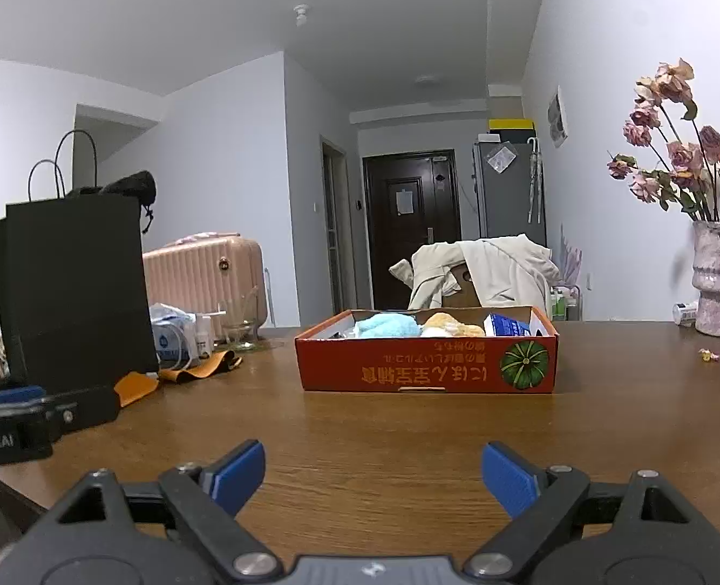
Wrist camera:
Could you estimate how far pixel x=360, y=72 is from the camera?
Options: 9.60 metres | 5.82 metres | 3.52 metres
3.52 metres

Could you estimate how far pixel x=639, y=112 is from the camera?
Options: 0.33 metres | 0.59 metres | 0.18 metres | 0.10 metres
0.59 metres

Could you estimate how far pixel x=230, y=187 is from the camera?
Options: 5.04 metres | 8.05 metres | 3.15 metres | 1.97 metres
3.15 metres

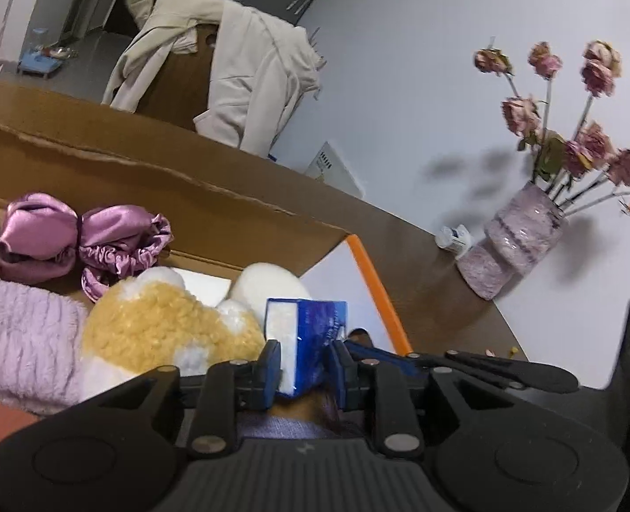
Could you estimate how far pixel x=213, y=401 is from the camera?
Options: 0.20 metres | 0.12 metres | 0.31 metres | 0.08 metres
0.08 metres

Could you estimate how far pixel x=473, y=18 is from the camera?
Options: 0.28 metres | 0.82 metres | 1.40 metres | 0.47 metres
0.82 metres

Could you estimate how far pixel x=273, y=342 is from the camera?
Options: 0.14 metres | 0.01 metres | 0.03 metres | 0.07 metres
0.14 metres

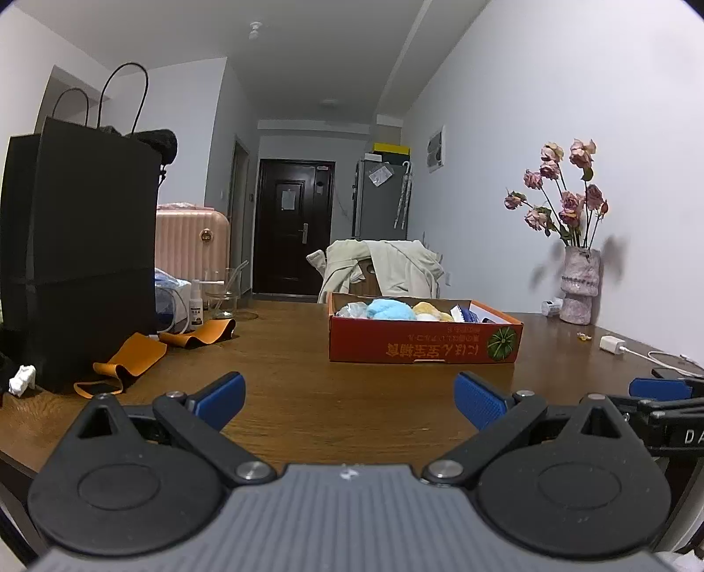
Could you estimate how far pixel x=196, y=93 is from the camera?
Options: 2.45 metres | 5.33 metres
2.45 metres

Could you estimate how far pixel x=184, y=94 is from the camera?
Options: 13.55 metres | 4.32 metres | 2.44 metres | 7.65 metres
2.44 metres

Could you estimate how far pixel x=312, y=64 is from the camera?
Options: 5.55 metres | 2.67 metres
2.67 metres

